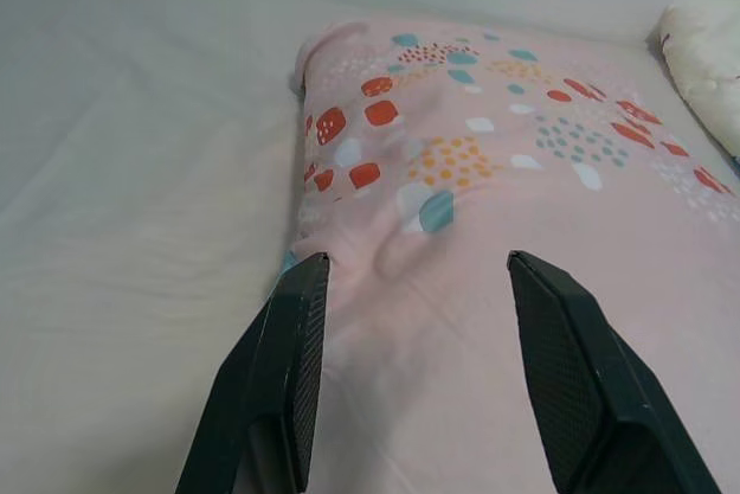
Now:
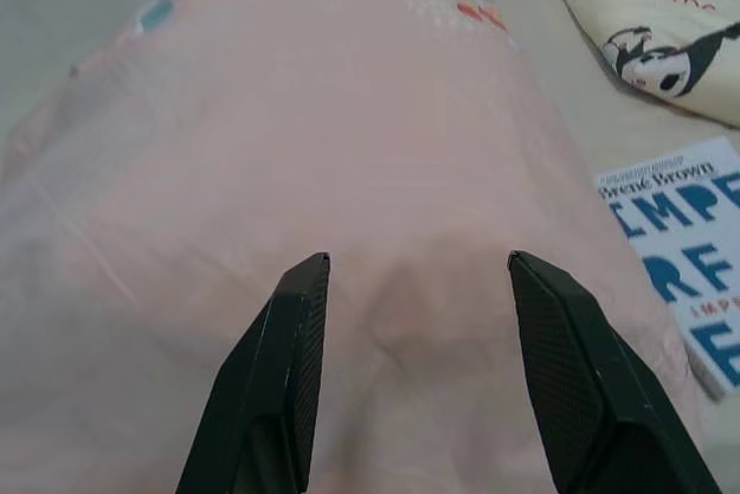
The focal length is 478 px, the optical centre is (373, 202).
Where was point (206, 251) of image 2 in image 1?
out of view
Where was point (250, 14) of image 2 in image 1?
[540, 219]
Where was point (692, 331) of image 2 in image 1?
out of view
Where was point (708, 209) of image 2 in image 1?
out of view
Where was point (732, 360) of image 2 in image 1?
out of view
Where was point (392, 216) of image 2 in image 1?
out of view
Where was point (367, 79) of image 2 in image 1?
[703, 323]
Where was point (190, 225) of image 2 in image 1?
out of view
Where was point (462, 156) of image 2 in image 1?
out of view
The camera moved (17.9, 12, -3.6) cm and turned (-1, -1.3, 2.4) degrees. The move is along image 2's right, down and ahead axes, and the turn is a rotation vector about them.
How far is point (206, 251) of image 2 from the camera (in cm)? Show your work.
Same point in image 1: out of view, so can't triangulate
Depth ≈ 20.7 cm
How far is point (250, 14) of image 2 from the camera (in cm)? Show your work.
Same point in image 1: (540, 219)
Lens distortion: small
Corrected for the turn = (540, 219) rotated by (1, 1.3, -2.4) degrees = (553, 203)
Shift in x = 553 − 250 = 303 px
Pixels from centre = 553 − 373 = 180 px
Depth = (focal length × move right − pixels from centre × move ahead) ÷ shift = (478 × 17.9 − 180 × (-3.6)) ÷ 303 = (8556.2 − (-648)) ÷ 303 = 9204.2 ÷ 303 = 30.4 cm
